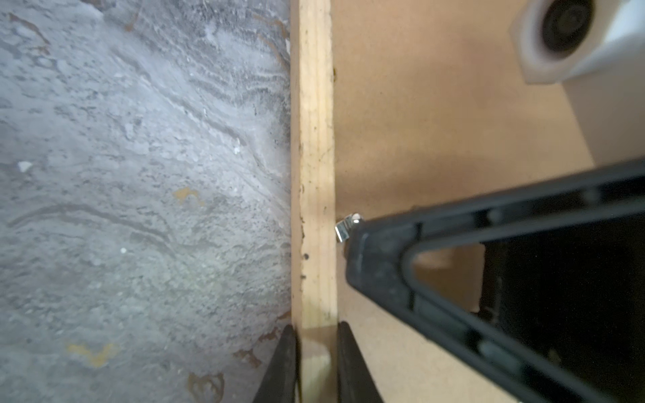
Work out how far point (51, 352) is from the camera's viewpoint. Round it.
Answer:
Maybe 8 centimetres.
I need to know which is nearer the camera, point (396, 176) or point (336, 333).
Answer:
Point (336, 333).
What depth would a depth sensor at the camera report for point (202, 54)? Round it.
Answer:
Its depth is about 10 centimetres.
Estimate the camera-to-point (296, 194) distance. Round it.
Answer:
Roughly 9 centimetres from the viewpoint.
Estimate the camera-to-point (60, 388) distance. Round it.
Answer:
8 centimetres from the camera.
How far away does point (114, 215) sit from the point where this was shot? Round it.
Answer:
Estimated at 9 centimetres.
